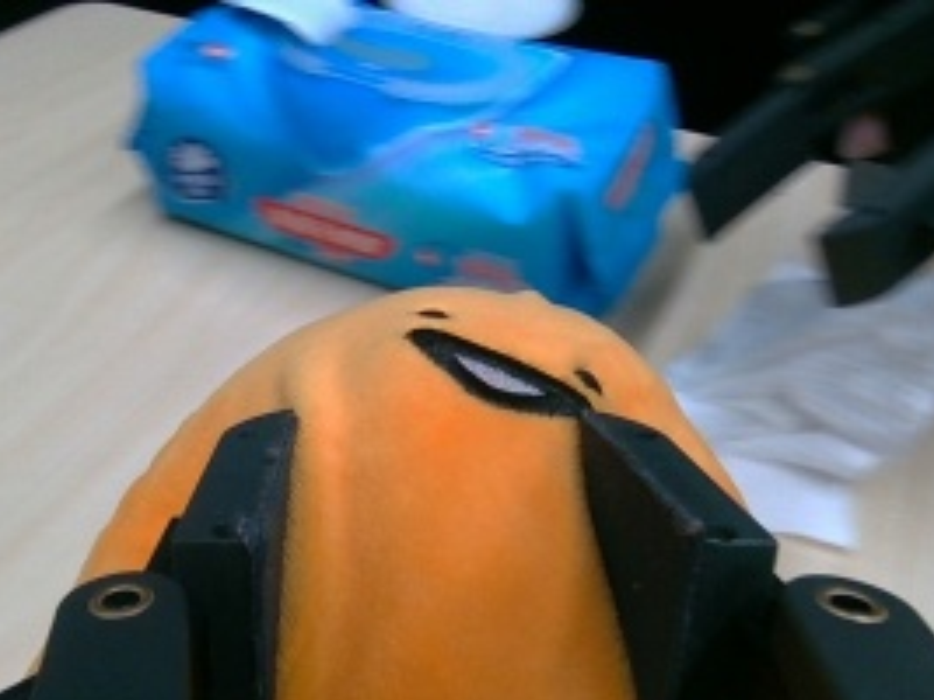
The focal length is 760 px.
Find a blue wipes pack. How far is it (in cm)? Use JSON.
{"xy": [425, 152], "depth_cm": 26.6}
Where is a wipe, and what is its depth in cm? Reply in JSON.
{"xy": [816, 386], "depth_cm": 26.8}
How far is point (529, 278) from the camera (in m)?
0.267
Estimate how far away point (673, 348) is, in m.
0.284
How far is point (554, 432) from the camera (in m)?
0.088
